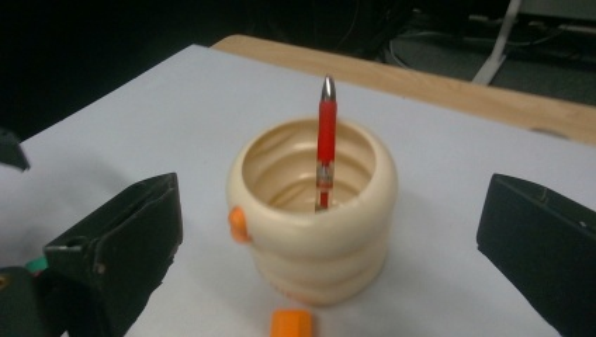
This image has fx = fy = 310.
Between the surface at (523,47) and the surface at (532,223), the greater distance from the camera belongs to the surface at (523,47).
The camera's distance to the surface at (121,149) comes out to 36.6 centimetres.
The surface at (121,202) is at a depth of 6.8 centimetres.
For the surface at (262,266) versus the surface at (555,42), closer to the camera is the surface at (262,266).
